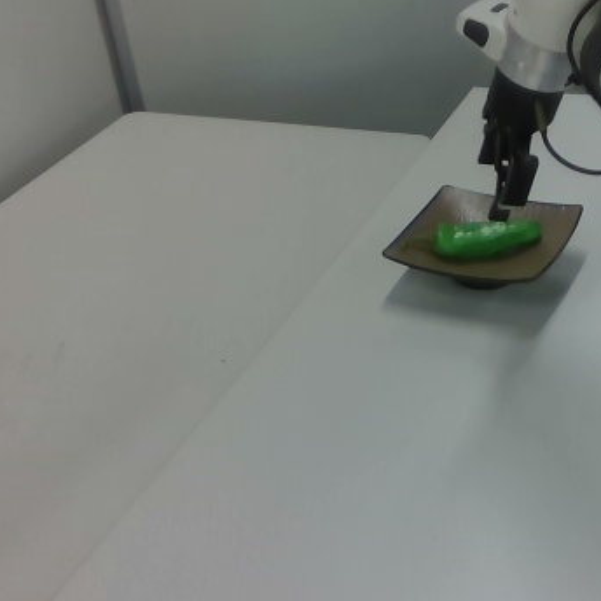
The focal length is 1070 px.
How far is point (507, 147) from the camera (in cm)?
111.9
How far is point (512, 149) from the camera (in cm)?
110.8
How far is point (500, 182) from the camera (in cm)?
113.4
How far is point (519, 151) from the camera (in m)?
1.098
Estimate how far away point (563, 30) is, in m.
0.998
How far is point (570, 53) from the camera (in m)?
1.017
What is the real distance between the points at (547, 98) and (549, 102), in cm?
0.6
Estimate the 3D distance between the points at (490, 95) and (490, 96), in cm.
0.2
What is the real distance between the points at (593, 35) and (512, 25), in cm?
12.6
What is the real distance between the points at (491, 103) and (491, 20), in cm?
8.6
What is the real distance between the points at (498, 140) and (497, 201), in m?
0.067
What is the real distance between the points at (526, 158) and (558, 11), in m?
0.159
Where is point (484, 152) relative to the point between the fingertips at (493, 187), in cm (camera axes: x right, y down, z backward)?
-0.9, -4.2, -1.4
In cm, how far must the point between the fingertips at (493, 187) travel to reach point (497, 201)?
5.7
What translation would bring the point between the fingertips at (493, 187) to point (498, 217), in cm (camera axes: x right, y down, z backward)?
0.3, 4.0, 4.1
